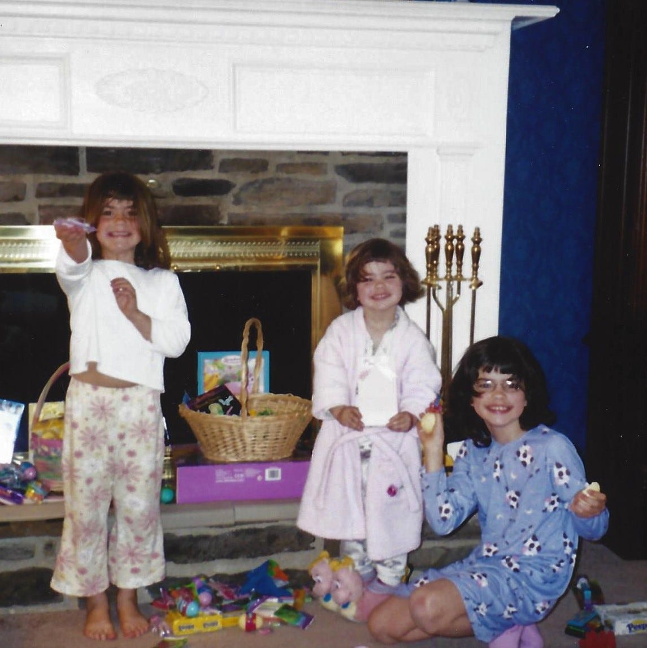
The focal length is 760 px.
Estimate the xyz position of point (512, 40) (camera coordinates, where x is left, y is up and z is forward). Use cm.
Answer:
(-64, 96, 258)

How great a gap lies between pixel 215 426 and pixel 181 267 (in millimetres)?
530

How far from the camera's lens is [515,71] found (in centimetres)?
259

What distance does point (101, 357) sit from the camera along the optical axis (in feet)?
6.63

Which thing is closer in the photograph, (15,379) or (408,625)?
(408,625)

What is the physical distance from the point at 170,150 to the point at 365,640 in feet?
5.13

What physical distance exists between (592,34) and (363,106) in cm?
91

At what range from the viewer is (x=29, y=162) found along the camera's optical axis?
2.33m

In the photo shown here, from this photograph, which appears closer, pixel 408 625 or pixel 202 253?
pixel 408 625

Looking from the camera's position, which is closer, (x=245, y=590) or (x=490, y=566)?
(x=490, y=566)

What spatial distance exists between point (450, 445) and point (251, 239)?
38.5 inches

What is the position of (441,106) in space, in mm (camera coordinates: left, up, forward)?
(-376, 692, 2416)

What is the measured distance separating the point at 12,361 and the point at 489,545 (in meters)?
1.60

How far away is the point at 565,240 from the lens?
273cm

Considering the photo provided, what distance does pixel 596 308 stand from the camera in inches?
105

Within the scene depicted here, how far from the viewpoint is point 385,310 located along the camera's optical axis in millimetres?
2174

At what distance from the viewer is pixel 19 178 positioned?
2334 mm

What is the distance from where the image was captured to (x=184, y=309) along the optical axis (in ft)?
7.01

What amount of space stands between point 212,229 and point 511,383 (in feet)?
3.60

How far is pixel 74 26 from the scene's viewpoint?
7.18 feet

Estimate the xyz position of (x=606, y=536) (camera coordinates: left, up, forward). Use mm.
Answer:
(-995, -749, 2672)
